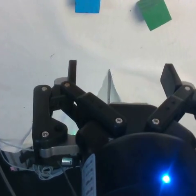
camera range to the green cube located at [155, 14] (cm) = 51.6
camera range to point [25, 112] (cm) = 76.8
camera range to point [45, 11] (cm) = 54.3
